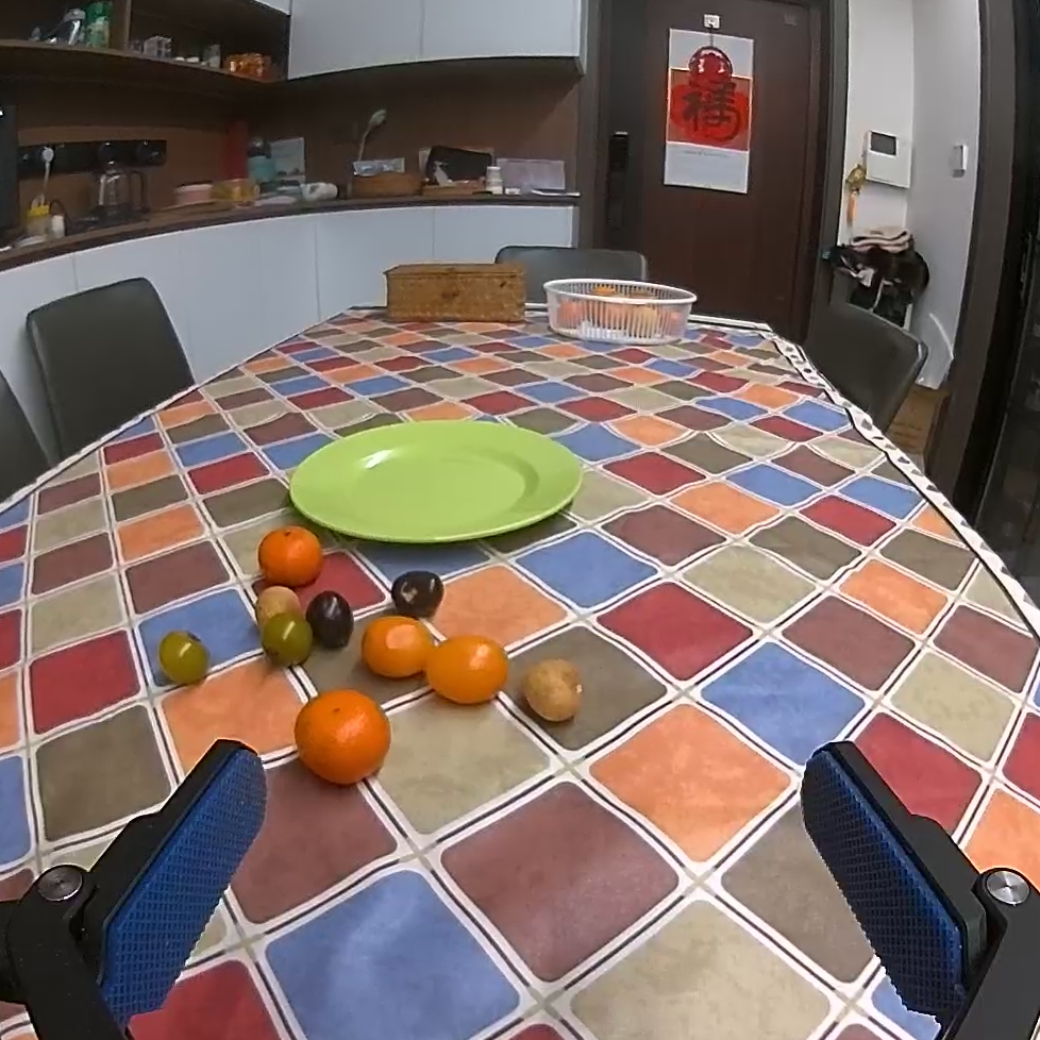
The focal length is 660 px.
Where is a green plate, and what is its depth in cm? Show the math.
Pixel: (415, 482)
Endpoints: (290, 482), (579, 482)
Size in the image = 579 - 290 = 289 px
True size ~ 21.6 cm
Depth = focal length * true size / size in the image = 660 * 21.6 / 289 = 49.3 cm
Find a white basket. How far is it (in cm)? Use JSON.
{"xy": [586, 308], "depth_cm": 96.6}
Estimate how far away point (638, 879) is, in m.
0.220
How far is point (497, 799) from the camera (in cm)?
25.3
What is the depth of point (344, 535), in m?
0.437
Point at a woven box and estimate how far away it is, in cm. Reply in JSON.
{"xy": [420, 289], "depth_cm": 110.9}
